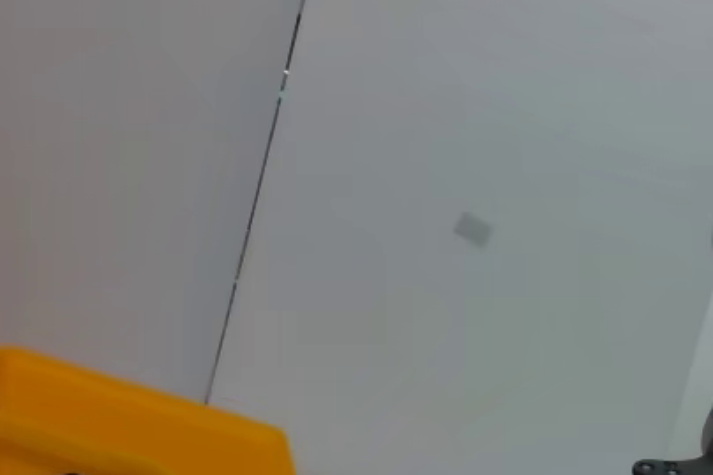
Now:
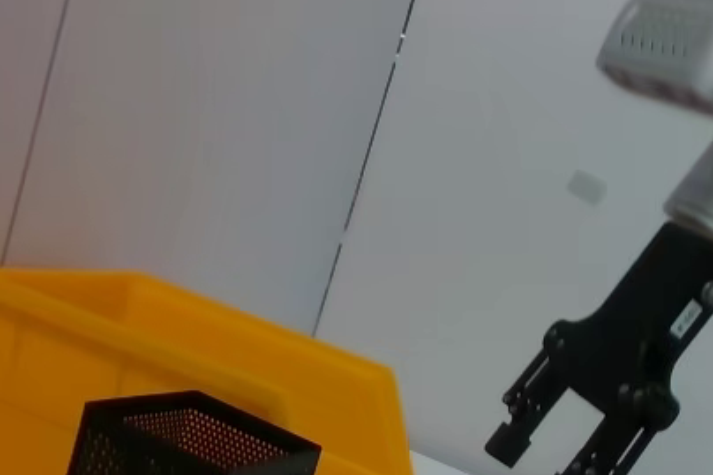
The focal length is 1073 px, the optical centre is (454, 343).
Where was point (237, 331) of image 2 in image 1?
[121, 401]
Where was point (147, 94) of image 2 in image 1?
[14, 164]
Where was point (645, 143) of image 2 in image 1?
[527, 185]
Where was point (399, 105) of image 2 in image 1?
[283, 156]
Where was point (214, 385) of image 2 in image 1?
[93, 466]
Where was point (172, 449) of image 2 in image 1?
out of view
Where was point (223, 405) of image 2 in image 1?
out of view
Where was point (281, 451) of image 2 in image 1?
out of view
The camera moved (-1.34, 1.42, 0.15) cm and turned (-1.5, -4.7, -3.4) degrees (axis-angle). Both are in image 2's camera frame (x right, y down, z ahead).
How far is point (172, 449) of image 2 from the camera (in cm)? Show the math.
Same point in image 1: out of view, so can't triangulate
Estimated depth ≈ 41.2 cm
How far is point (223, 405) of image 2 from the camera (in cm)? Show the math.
Same point in image 1: out of view, so can't triangulate
Estimated depth ≈ 48.4 cm
